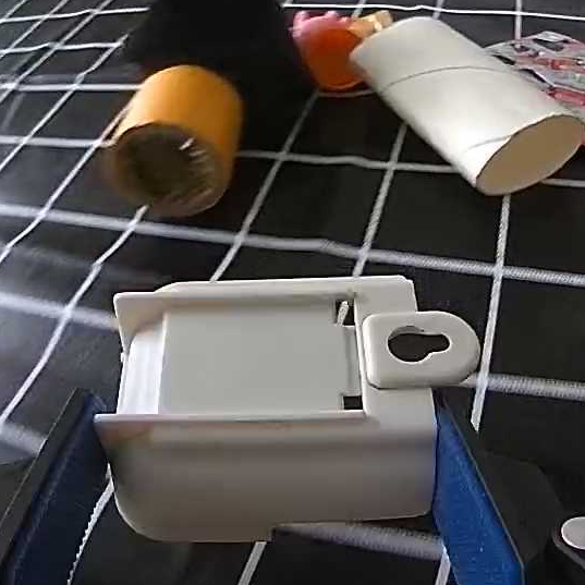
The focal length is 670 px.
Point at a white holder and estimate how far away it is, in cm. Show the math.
Position in the image: (277, 405)
Edge pixels: (102, 417), (434, 405)
Size in pixels = √((434 − 102)² + (417 − 405)²) = 332 px
Physical size ≈ 5.7 cm
Distance from the camera = focal length × physical size / size in pixels = 670 × 5.7 / 332 = 11.5 cm
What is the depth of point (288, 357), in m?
0.118
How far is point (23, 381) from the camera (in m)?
0.217
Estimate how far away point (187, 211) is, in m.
0.267
